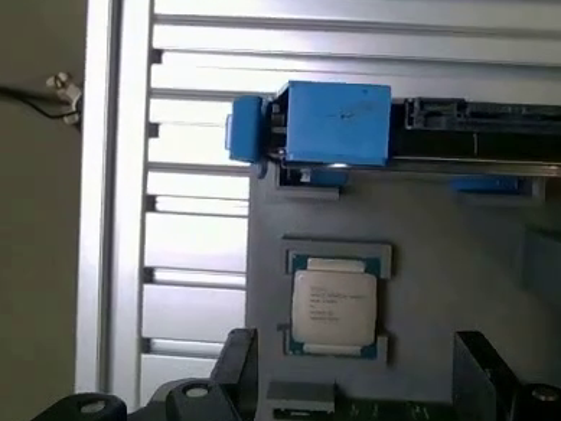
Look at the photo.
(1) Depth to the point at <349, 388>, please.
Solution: 30.0 cm
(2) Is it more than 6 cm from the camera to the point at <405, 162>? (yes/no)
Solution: Yes
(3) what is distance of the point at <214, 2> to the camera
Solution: 29.6 cm
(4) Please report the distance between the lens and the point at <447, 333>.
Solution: 29.2 cm
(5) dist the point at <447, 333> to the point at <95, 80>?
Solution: 22.8 cm
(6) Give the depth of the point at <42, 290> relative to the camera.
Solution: 120.2 cm
